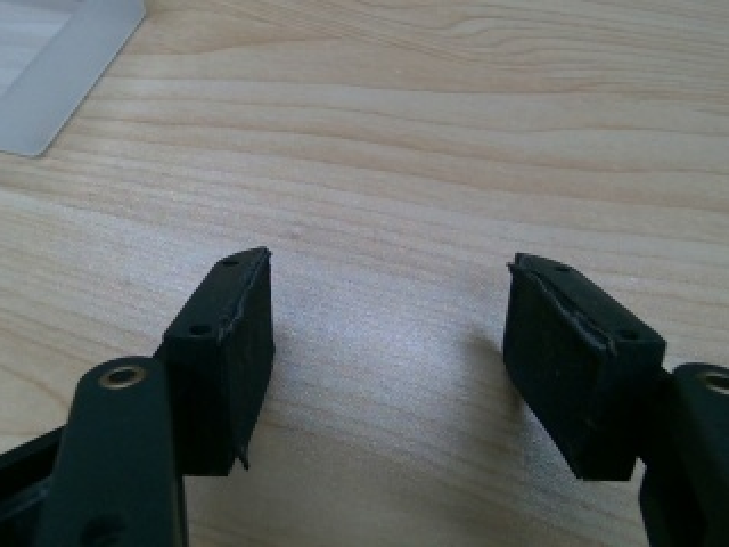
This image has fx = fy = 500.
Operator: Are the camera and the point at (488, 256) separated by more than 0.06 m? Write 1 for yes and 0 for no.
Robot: 1
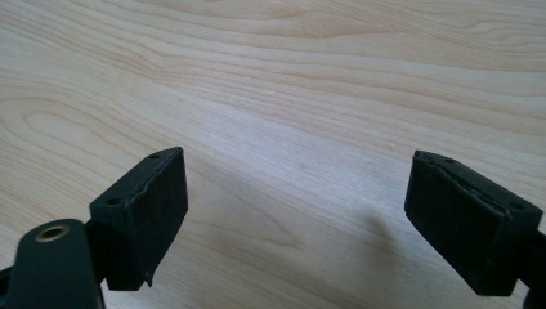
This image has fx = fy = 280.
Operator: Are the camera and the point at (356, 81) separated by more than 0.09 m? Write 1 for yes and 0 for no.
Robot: 1
